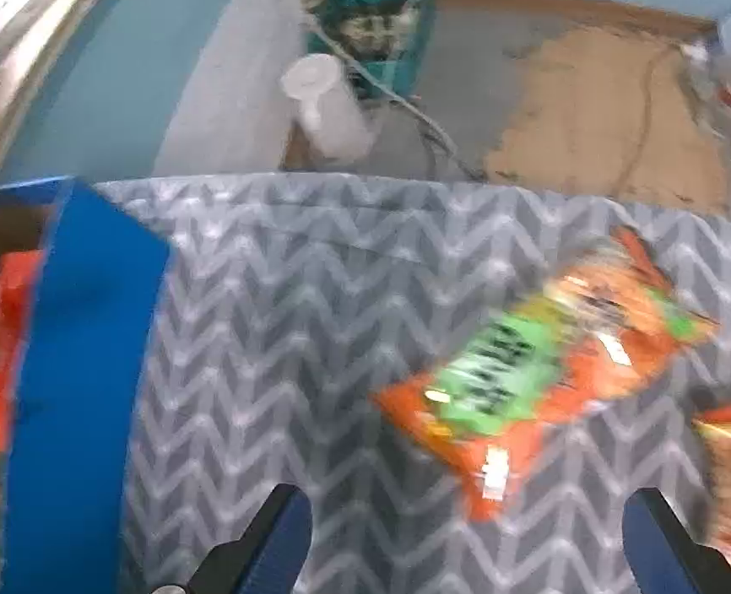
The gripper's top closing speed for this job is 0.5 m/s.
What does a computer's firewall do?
Filters network traffic
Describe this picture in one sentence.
A blurry view from above shows a shiny orange and green packet on a grey cloth with a white zigzag pattern, with a blue box on the left and two dark gripper fingers at the bottom.
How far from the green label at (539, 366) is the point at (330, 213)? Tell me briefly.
My estimate is 15.1 cm.
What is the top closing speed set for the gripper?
The top closing speed is 0.5 m/s.
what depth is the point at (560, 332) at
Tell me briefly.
Close to 21.9 cm.
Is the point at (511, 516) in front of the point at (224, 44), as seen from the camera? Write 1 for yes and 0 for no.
1
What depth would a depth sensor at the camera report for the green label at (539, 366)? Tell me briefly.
Around 21.7 cm.
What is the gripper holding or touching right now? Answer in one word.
Nothing
